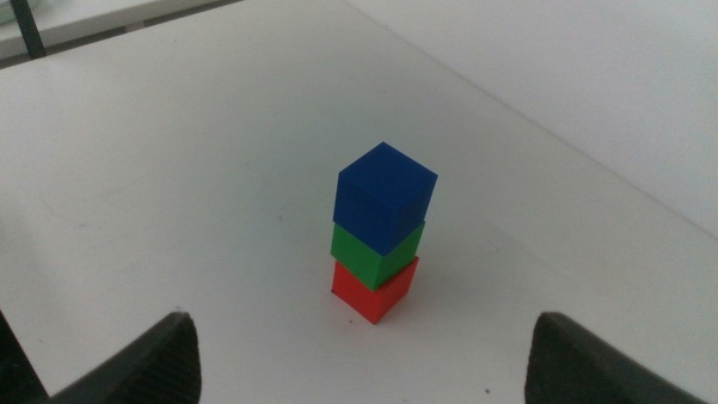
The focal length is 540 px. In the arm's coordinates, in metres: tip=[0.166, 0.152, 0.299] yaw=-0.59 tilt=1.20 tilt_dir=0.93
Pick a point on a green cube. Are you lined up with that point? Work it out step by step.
Green cube: at (372, 265)
Spot straight below the gripper: below the image
Offset right in the image ≈ 0.045 m
Offset up in the image ≈ 0.207 m
Image right, in the arm's axes = (cos(yaw), sin(yaw)) = (cos(-0.59), sin(-0.59)) = (0.831, -0.556)
Image up, in the arm's axes = (-sin(yaw), cos(yaw)) = (0.556, 0.831)
Move = offset right · image right + offset up · image up = 0.045 · (0.831, -0.556) + 0.207 · (0.556, 0.831) = (0.152, 0.147) m
Target = tip + move = (0.166, 0.152) + (0.152, 0.147) = (0.318, 0.299) m
Distance to move = √(0.152² + 0.147²) = 0.211 m
Lined up (within 0.02 m)? 0.211 ≥ 0.02, so no
